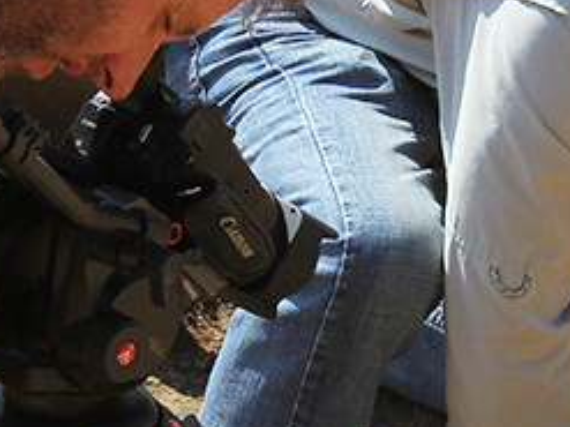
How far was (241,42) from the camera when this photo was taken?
2.90 metres

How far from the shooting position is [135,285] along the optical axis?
164 cm

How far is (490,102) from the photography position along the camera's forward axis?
233 cm

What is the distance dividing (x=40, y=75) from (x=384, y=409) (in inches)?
69.2

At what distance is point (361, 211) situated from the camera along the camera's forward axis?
97.8 inches

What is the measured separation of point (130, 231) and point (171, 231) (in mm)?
54

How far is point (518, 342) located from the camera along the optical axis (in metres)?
2.38

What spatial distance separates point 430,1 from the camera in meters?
2.58

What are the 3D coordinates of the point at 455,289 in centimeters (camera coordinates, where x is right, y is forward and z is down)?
(20, 240, 9)

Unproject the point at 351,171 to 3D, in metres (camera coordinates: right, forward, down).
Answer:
(0.08, 2.57, -0.05)

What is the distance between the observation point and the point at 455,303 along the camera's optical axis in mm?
2408

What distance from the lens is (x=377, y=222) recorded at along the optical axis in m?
2.47

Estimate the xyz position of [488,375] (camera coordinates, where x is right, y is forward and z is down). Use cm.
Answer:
(24, 239, 19)

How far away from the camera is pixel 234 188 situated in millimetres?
1745
